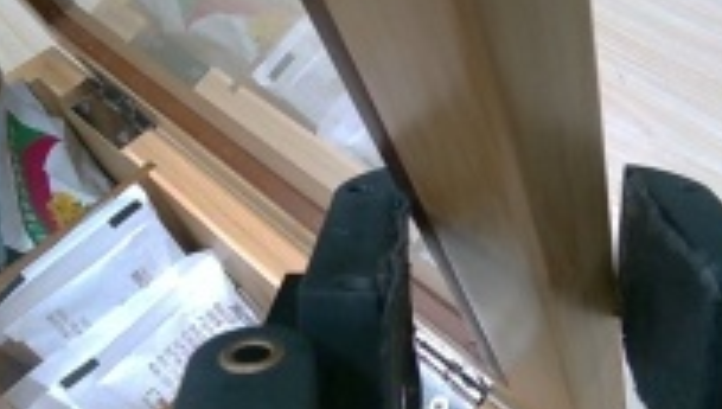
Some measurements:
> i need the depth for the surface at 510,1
0.058 meters.
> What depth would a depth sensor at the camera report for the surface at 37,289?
0.220 meters.
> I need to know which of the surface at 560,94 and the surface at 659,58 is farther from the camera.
The surface at 659,58.
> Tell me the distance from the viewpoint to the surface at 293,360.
0.068 meters.
